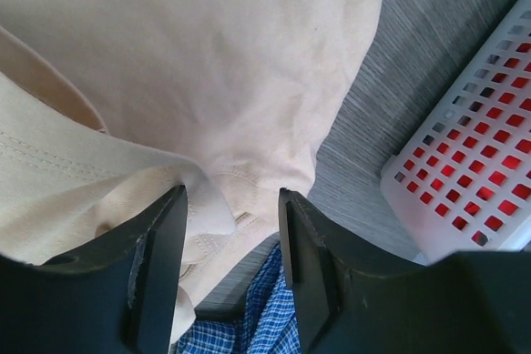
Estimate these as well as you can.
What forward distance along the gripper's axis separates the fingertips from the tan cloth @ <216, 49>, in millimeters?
59 mm along the approach axis.
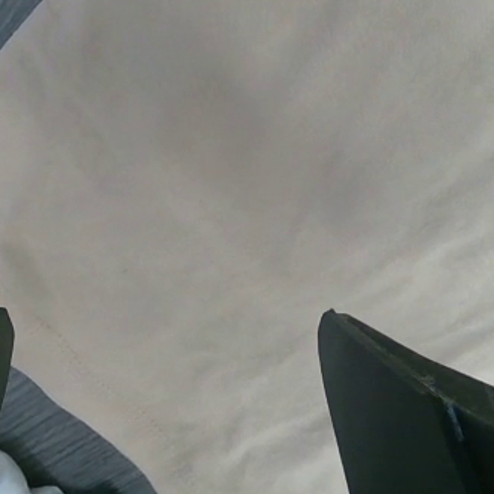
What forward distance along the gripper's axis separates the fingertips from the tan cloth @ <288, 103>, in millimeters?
54 mm along the approach axis.
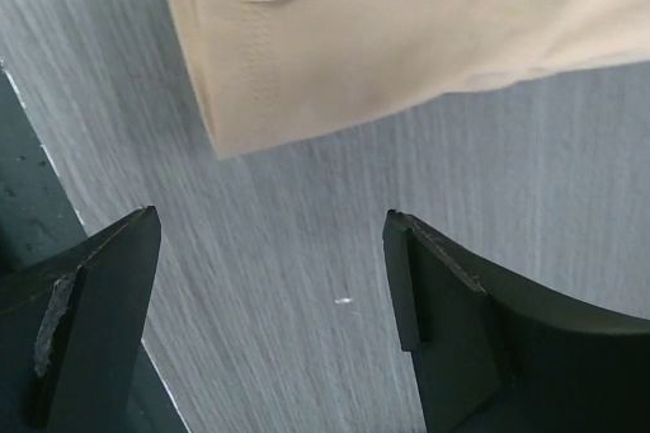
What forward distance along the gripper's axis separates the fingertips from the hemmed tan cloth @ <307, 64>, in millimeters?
50 mm along the approach axis.
